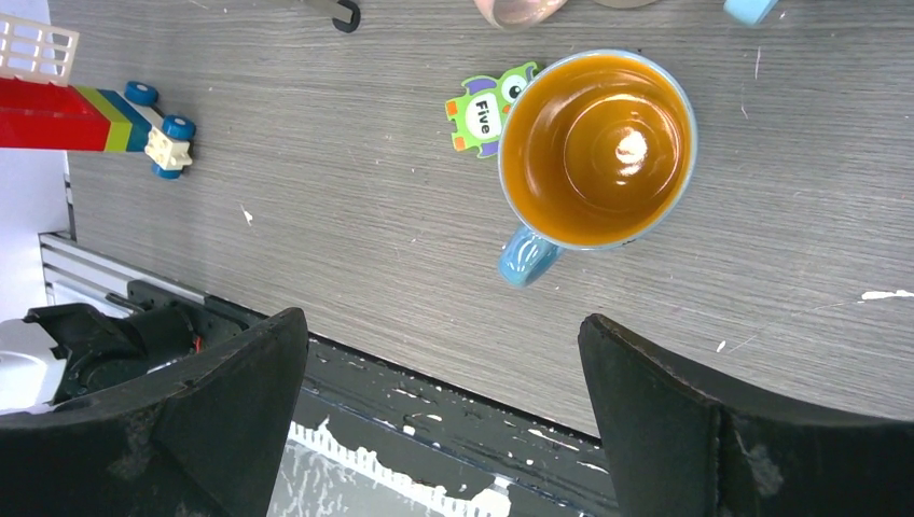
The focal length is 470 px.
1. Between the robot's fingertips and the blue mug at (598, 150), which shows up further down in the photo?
The robot's fingertips
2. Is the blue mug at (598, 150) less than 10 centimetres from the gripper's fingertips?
No
